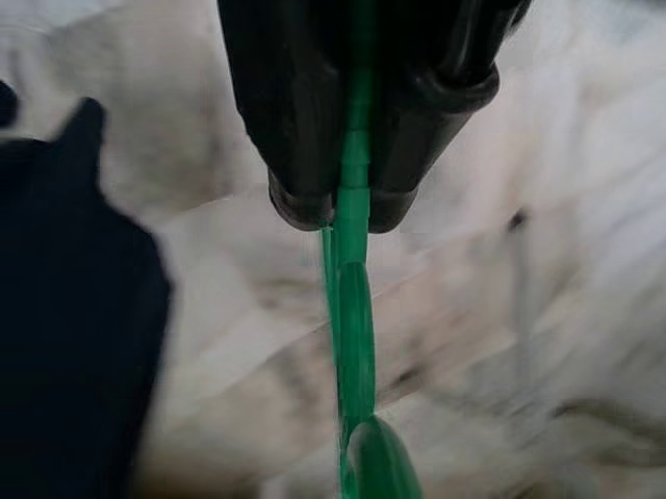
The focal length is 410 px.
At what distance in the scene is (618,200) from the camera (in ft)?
2.610

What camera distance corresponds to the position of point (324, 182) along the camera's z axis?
2.92 inches

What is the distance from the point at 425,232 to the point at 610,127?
0.375 metres

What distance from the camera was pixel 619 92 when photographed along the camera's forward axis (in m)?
0.712

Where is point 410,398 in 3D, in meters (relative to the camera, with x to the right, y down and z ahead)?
(0.189, 0.352, 1.013)

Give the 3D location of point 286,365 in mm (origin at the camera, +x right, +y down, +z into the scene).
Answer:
(-104, 246, 922)

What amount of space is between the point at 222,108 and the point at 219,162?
9.3 centimetres

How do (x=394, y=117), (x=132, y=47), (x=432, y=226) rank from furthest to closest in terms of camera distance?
(x=432, y=226), (x=132, y=47), (x=394, y=117)

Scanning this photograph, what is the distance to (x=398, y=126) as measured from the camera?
62 mm

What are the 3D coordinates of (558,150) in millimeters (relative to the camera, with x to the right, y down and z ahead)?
(406, -189, 744)

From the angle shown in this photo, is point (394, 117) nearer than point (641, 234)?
Yes

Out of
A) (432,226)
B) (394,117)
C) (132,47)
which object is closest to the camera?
(394,117)

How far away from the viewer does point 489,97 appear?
62 millimetres

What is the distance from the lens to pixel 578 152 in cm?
75.0

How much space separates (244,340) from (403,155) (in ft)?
2.804

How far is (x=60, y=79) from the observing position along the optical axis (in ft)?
1.979

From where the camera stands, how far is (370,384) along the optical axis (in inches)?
3.49

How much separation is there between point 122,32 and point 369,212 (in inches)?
25.90

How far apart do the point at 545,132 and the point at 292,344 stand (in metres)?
0.640

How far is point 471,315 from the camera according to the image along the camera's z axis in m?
0.896

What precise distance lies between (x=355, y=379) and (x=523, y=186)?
0.780 meters

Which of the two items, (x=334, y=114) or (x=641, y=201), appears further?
(x=641, y=201)

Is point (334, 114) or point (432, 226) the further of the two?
point (432, 226)
